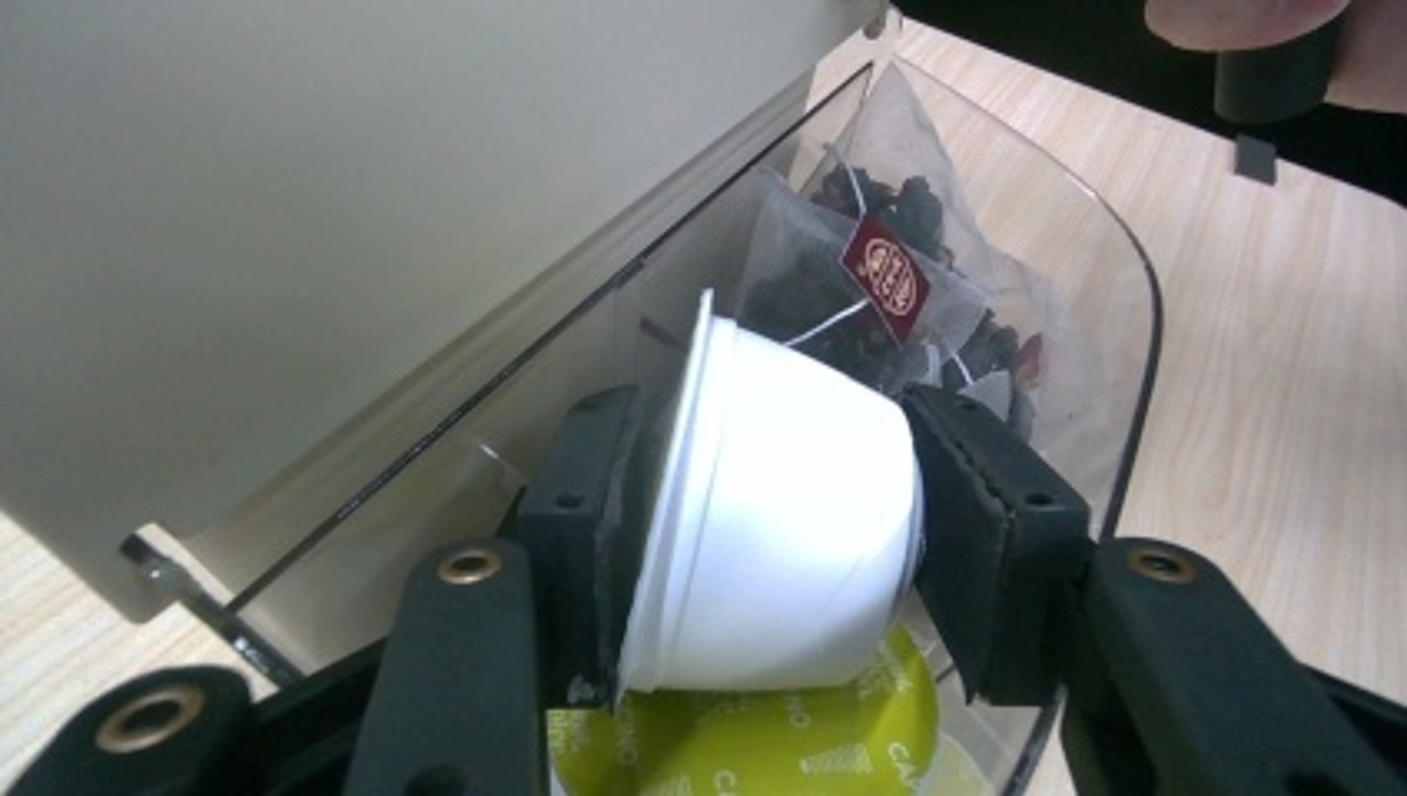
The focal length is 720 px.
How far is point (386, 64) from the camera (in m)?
0.064
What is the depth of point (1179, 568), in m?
0.063
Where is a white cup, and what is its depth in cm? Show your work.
Pixel: (784, 538)
Edge pixels: (750, 689), (823, 366)
Span in pixels = √((823 − 750)² + (689 − 366)²) = 331 px
True span ≈ 3.8 cm
Distance from the camera = focal length × true span / span in pixels = 720 × 3.8 / 331 = 8.3 cm
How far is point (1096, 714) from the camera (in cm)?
6.4
